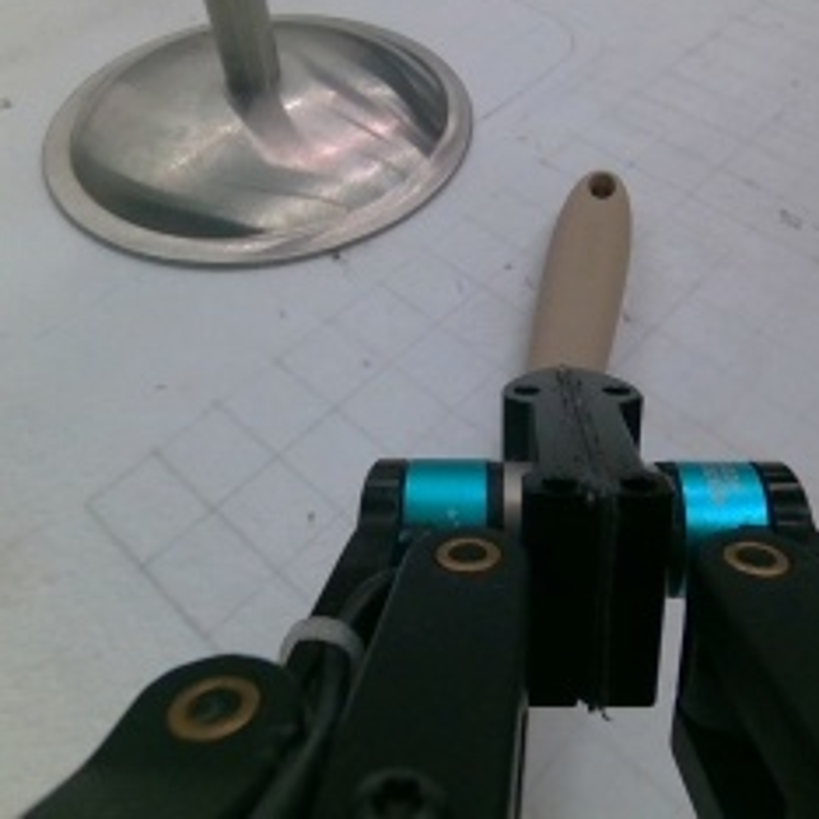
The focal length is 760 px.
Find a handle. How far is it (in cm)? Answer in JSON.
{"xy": [586, 271], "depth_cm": 20.4}
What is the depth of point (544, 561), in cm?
7.3
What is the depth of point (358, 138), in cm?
25.8
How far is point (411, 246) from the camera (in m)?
0.235
